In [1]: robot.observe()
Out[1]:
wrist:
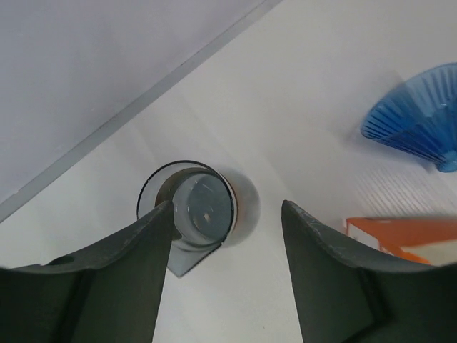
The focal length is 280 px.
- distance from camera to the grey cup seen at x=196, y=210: 0.32 m
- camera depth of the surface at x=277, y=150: 0.32 m
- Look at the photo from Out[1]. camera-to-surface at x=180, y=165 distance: 0.22 m
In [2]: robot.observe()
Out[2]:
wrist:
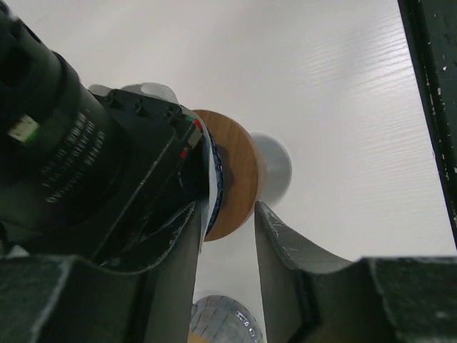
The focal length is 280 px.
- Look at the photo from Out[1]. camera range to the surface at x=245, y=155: 0.32 m
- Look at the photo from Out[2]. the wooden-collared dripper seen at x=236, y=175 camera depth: 0.19 m
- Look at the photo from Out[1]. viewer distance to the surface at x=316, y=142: 0.31 m
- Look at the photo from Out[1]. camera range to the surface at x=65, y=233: 0.35 m
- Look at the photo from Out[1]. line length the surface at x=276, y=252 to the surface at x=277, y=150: 0.11 m
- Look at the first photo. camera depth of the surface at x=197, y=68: 0.34 m
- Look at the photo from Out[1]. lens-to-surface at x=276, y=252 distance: 0.31 m
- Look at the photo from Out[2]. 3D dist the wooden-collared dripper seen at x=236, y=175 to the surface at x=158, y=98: 0.08 m
